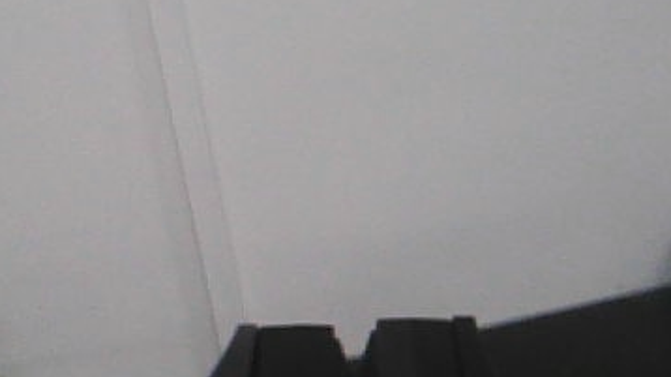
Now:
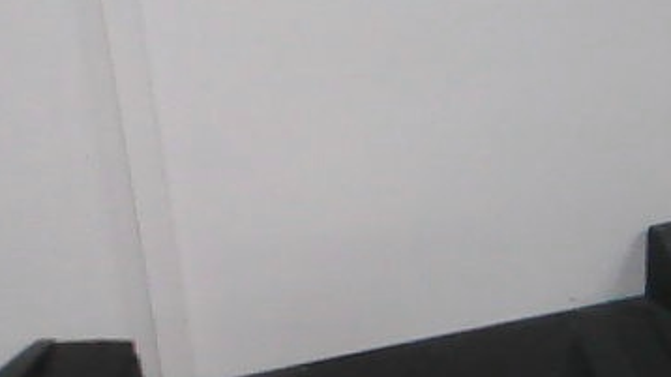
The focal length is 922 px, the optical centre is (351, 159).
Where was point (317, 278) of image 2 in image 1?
[370, 275]
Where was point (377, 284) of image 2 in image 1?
[428, 278]
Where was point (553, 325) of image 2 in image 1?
[602, 312]
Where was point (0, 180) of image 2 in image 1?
[70, 193]
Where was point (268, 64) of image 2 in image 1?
[314, 72]
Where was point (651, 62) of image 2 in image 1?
out of view
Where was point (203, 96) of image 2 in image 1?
[254, 106]
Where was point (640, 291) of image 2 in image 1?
out of view
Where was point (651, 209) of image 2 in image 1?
out of view
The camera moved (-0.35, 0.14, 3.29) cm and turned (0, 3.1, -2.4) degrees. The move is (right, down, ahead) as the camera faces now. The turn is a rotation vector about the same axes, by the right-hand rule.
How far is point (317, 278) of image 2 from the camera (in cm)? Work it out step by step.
In image 1: (370, 275)
Lens distortion: small
With the camera's turn undone = (370, 275) rotated by (0, -3.1, 2.4) degrees = (315, 275)
Parallax in y = 275 - 278 = -3 px, too small to triangulate
Depth by eye ≈ 78.6 cm
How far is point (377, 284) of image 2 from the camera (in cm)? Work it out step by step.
In image 1: (428, 278)
Lens distortion: small
With the camera's turn undone = (428, 278) rotated by (0, -3.1, 2.4) degrees = (373, 280)
Parallax in x = 373 - 377 = -4 px, too small to triangulate
Depth by eye ≈ 80.1 cm
